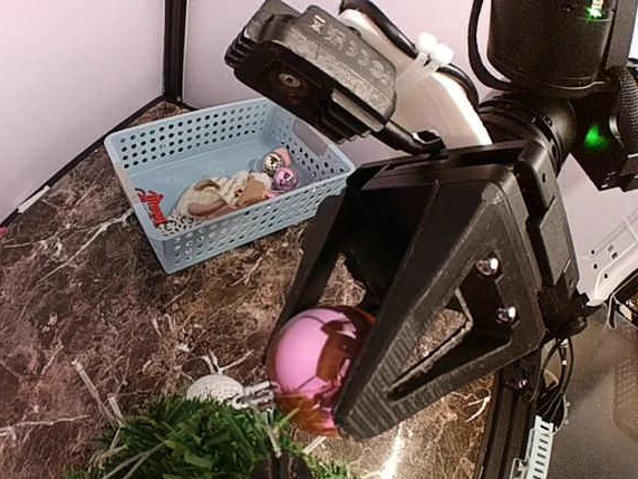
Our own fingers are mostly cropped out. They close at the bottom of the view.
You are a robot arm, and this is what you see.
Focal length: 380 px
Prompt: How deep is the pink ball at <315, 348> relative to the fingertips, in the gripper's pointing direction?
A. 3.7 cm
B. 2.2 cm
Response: A

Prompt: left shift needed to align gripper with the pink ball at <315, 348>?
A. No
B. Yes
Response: A

